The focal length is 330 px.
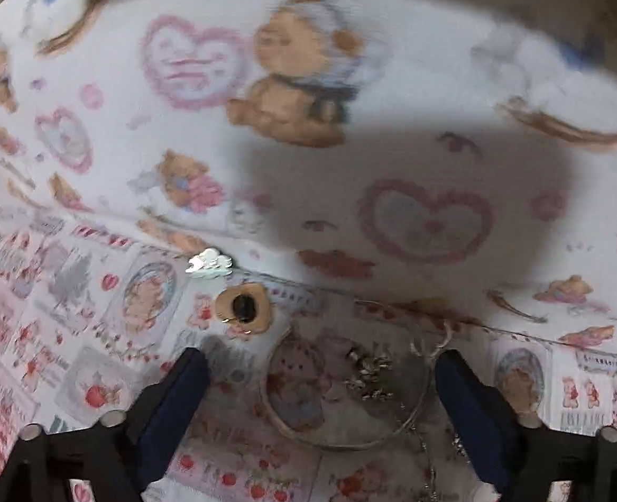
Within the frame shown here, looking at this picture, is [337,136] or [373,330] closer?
[337,136]

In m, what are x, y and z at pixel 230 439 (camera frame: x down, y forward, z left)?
(0.068, 0.102, 0.029)

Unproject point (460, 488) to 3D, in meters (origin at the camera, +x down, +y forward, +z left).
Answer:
(0.091, 0.090, -0.058)

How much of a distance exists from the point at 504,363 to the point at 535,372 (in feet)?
0.060

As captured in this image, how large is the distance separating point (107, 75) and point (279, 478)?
0.140m

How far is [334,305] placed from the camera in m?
0.135

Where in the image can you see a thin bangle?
[347, 400]

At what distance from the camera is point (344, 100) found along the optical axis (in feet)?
0.207

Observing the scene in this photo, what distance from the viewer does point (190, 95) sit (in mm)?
70

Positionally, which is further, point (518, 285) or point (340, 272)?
point (340, 272)

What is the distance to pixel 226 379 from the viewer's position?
0.116 metres

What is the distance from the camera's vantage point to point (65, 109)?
81mm

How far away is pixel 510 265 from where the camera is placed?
3.37 inches

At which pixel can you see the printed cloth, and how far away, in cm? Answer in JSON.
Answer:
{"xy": [415, 133], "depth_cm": 6.4}

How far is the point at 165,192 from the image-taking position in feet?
0.334

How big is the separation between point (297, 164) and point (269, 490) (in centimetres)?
10.7

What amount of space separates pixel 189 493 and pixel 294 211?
0.348ft

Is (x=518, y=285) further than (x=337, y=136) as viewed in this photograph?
Yes

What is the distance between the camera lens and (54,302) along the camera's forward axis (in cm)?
13.3
